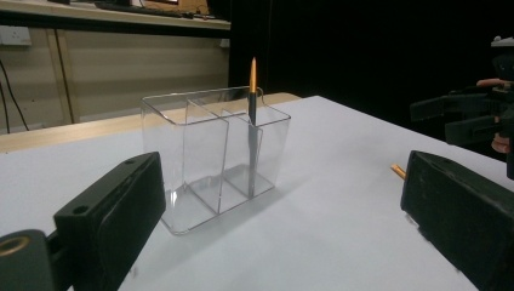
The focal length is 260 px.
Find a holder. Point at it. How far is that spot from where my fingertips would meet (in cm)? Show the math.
Where the fingertips would meet: pixel (279, 163), depth ≈ 11.4 cm
Holder: pixel (220, 152), depth ≈ 20.5 cm
Forward = object depth - fingertip depth = 20.5 - 11.4 = 9.1 cm
Right of the fingertips ≈ -3.8 cm
Down from the fingertips ≈ -0.2 cm
Straight-line distance = √(forward² + right² + down²) = √(9.1² + (-3.8)² + (-0.2)²) = 9.9 cm
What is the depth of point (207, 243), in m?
0.214
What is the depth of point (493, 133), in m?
0.246
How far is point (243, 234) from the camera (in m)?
0.228
